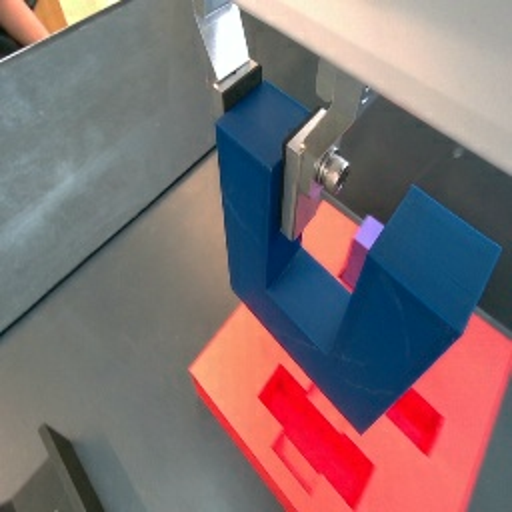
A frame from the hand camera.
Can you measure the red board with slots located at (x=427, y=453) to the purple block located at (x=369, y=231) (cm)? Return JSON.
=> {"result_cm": 15.6}
